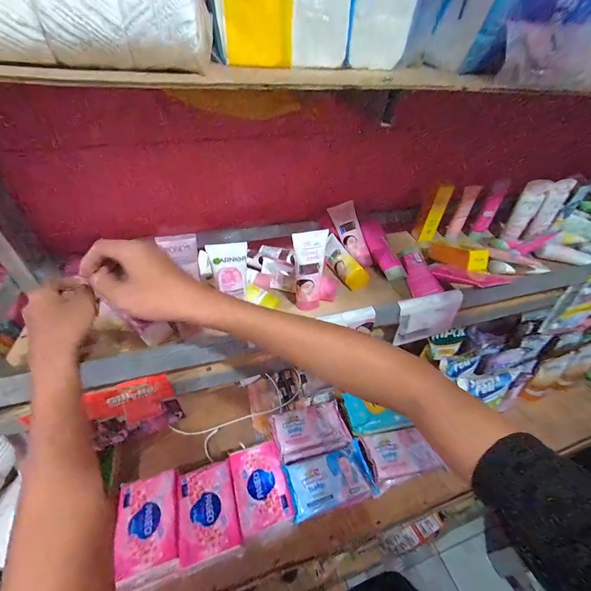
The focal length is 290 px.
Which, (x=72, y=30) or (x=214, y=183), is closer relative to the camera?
(x=72, y=30)

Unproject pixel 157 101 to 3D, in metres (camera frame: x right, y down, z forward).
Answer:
(-0.257, -0.362, 0.541)

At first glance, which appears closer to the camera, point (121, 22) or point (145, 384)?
point (121, 22)

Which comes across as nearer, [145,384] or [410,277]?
[145,384]

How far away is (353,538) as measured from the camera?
1070 millimetres

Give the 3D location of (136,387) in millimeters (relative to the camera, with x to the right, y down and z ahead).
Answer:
(-222, 128, 404)

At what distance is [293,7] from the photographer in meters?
0.27

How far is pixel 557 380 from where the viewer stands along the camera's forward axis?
900mm

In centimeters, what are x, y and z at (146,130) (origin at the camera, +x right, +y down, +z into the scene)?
(-28.9, -32.1, 56.3)

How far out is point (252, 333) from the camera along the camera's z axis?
0.975 ft

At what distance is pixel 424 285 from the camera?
55.8 centimetres

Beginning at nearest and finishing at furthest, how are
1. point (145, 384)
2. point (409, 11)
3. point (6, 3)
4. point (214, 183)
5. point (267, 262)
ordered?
point (6, 3)
point (409, 11)
point (145, 384)
point (267, 262)
point (214, 183)

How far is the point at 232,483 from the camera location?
2.009 feet

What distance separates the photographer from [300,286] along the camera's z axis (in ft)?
1.66

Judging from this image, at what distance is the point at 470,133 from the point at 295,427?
27.24 inches

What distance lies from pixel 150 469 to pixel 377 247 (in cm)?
76.8

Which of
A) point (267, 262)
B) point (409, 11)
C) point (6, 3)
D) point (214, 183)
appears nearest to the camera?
point (6, 3)

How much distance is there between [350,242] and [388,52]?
13.50 inches

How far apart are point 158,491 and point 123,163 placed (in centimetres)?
66.4

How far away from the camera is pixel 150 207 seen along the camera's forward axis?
0.64 metres

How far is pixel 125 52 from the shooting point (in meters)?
0.23

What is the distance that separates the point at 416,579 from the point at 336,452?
94.5 centimetres

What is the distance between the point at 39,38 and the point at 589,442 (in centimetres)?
146.8
